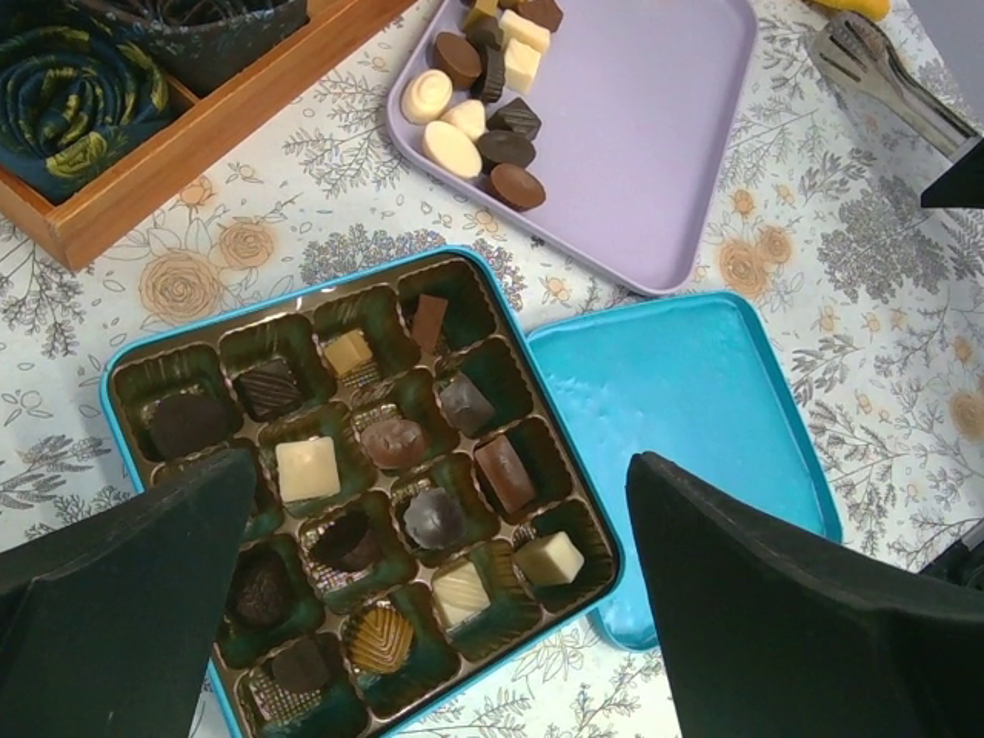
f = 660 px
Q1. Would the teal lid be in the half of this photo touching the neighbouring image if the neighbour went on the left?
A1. no

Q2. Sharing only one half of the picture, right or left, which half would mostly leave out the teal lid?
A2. left

